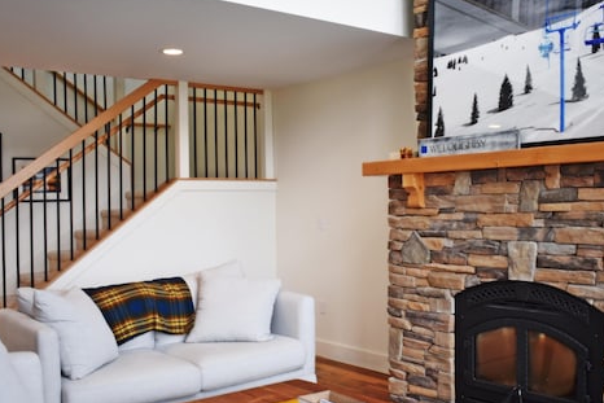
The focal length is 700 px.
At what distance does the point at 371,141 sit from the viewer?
5457mm

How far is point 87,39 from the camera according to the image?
14.8 feet

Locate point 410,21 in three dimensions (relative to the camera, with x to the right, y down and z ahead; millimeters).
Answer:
(694, -1153, 4527)

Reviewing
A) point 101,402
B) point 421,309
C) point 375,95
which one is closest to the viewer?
point 101,402

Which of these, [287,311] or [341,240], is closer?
[287,311]

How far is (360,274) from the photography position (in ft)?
18.2

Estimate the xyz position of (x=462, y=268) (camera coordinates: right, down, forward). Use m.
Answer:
(0.90, 0.38, 3.93)

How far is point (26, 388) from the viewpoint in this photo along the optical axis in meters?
2.85

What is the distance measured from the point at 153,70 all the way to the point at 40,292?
7.88ft

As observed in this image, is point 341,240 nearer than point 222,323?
No

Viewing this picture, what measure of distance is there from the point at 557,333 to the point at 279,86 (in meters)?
3.62

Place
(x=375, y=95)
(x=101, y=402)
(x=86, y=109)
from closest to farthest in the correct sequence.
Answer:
(x=101, y=402)
(x=375, y=95)
(x=86, y=109)

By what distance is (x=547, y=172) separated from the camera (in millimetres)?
3492

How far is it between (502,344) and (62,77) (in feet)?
18.0

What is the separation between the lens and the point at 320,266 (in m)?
5.96

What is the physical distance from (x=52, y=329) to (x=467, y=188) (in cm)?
230

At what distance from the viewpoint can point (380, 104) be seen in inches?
211

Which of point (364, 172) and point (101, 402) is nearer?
point (101, 402)

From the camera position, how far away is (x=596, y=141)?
10.8 ft

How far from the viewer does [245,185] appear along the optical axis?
20.8 feet

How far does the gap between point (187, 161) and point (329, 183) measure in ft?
4.02

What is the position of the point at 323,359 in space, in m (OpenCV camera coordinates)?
(0.18, 1.31, 5.79)

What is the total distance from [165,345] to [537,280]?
223 cm
